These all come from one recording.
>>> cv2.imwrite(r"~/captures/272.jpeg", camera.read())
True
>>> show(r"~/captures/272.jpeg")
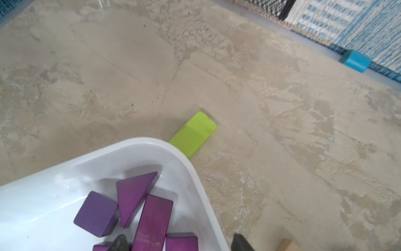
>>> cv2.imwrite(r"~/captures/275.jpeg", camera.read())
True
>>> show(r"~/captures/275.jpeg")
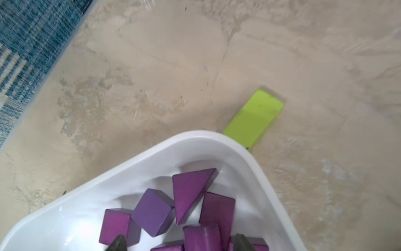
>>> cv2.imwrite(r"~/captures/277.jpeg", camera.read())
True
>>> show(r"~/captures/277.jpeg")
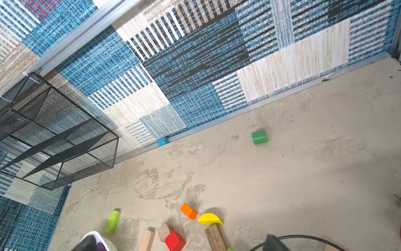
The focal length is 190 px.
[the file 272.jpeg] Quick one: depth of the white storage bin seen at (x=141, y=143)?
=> 6.5 inches
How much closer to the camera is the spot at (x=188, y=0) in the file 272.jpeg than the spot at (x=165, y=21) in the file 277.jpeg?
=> 4.3 inches
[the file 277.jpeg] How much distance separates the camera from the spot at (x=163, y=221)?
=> 19.0 inches
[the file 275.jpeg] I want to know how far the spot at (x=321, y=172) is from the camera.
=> 7.4 inches
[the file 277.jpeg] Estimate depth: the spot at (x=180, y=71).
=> 20.9 inches
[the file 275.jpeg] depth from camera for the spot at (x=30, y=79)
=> 13.5 inches
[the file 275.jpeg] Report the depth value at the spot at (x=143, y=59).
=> 10.7 inches
